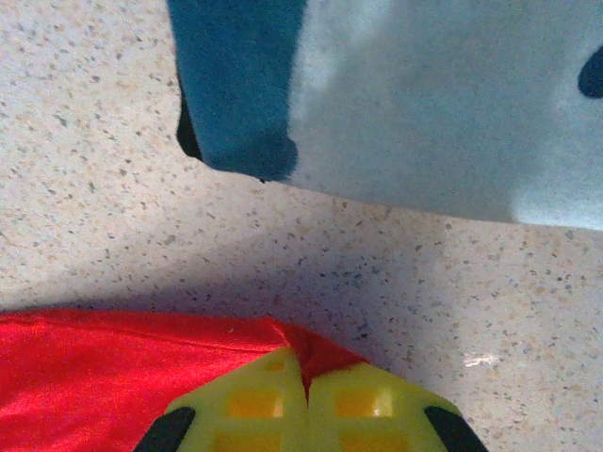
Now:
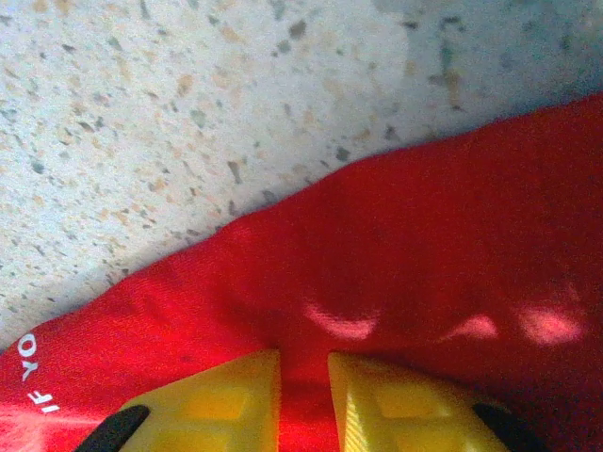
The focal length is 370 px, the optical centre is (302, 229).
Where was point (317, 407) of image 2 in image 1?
out of view
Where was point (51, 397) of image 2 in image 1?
out of view
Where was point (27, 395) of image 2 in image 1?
out of view
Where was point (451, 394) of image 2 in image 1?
on the gripper
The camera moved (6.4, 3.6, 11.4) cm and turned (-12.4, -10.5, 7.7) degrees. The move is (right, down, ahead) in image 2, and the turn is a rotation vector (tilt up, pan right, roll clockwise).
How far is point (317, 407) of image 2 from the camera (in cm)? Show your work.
Same point in image 1: out of view, so can't triangulate
Depth by eye ≈ 9.4 cm
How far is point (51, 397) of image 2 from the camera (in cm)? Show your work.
Same point in image 1: out of view, so can't triangulate
Depth by eye ≈ 11.5 cm
